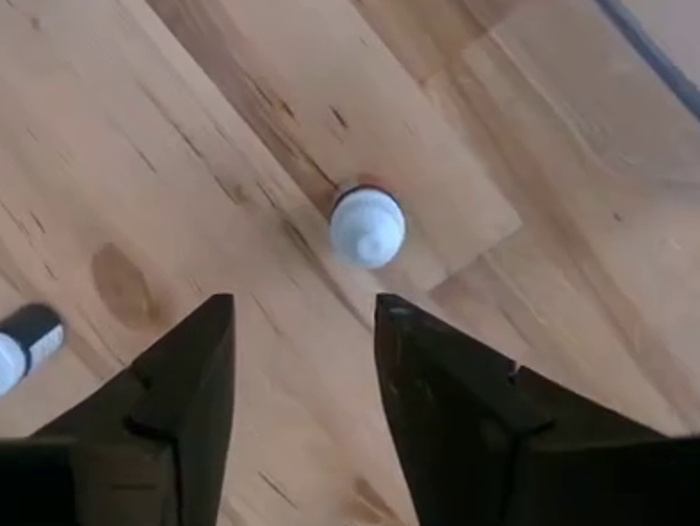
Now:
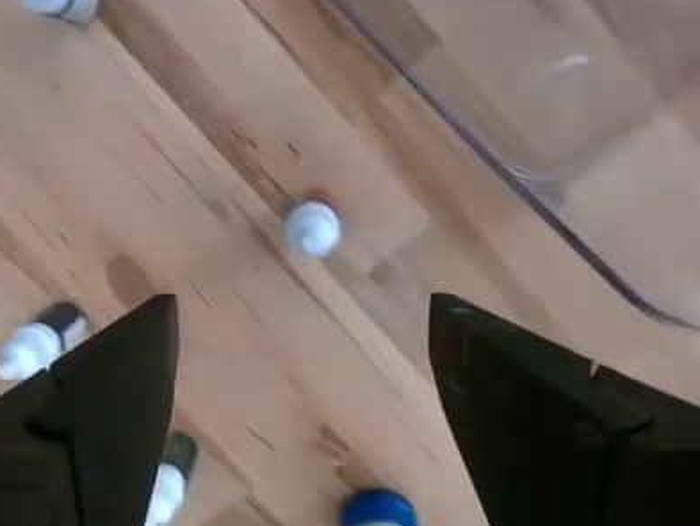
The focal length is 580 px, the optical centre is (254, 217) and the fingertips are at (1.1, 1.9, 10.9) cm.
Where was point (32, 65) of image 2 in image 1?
out of view
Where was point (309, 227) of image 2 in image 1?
[364, 224]
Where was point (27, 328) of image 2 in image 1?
out of view
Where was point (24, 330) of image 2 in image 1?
out of view
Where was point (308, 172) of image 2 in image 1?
[359, 150]
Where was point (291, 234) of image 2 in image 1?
[338, 232]
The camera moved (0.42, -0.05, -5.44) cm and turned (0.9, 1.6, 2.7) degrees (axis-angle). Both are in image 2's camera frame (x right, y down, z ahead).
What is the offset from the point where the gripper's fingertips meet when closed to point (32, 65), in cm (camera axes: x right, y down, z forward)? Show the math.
Same point in image 1: out of view, so can't triangulate
Depth by eye ≈ 22.7 cm
Right of the camera = (x − centre x) × depth ÷ focal length = (32 − 254) × 22.7 ÷ 580 = -8.7 cm
Down from the camera = (y − centre y) × depth ÷ focal length = (65 − 217) × 22.7 ÷ 580 = -5.9 cm
Offset = (right, down, depth) − fingertips = (-8.7, -5.9, 22.7) − (1.1, 1.9, 10.9) = (-9.8, -7.8, 11.8) cm
Would the fingertips close on that exact spot? no
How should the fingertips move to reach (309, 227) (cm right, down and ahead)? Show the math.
Same point in image 1: (364, 224)
Lens distortion: small
With the camera's turn undone = (364, 224) rotated by (-0.9, -1.6, -2.7) degrees = (348, 228)
Disparity in x = 348 − 309 = 39 px
Pixels from centre = 348 − 254 = 94 px
Depth = (focal length × move right − pixels from centre × move ahead) ÷ disparity = (580 × 0.42 − 94 × (-5.44)) ÷ 39 = (243.6 − (-511.36)) ÷ 39 = 754.96 ÷ 39 = 19.4 cm
Right of the camera = (x − centre x) × depth ÷ focal length = (309 − 254) × 19.4 ÷ 580 = 1.8 cm
Down from the camera = (y − centre y) × depth ÷ focal length = (227 − 217) × 19.4 ÷ 580 = 0.3 cm
Offset = (right, down, depth) − fingertips = (1.8, 0.3, 19.4) − (1.1, 1.9, 10.9) = (0.7, -1.6, 8.5) cm
Would the fingertips close on that exact spot? no
